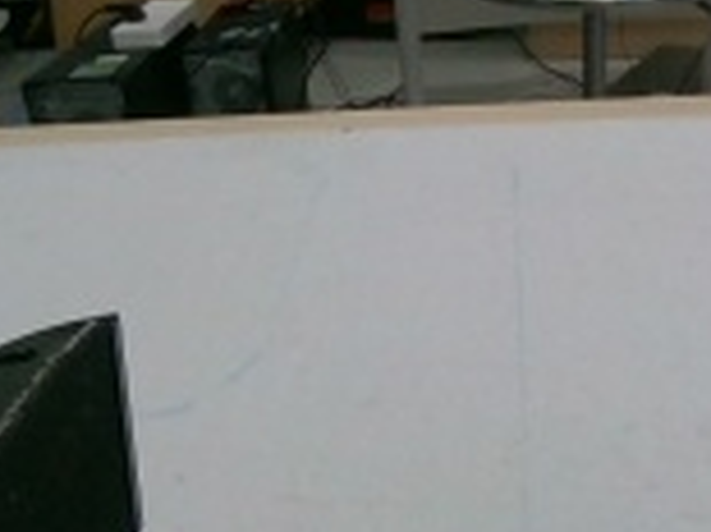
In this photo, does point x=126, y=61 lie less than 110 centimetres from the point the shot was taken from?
No
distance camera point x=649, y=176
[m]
~0.356 metres
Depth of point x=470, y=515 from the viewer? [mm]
~211 millimetres
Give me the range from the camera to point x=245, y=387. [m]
~0.265 metres
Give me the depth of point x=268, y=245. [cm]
~33.8 centimetres
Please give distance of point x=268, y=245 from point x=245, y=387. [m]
~0.083 metres
